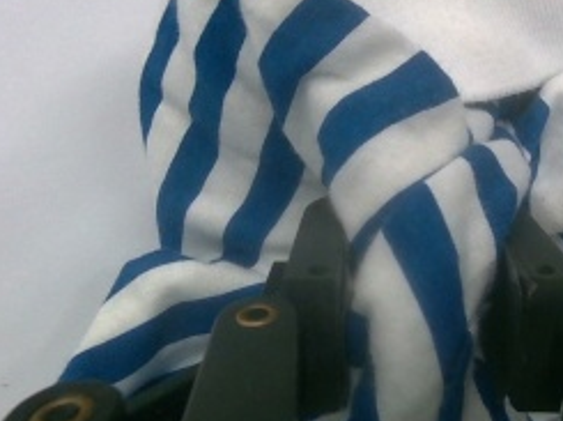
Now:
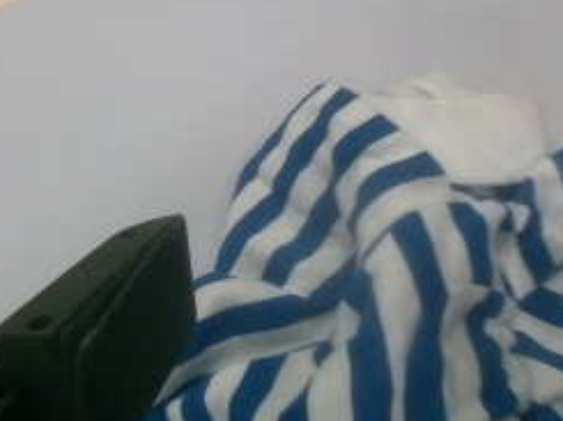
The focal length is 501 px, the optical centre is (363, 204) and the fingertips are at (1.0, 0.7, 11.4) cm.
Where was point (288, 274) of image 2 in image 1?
[258, 250]
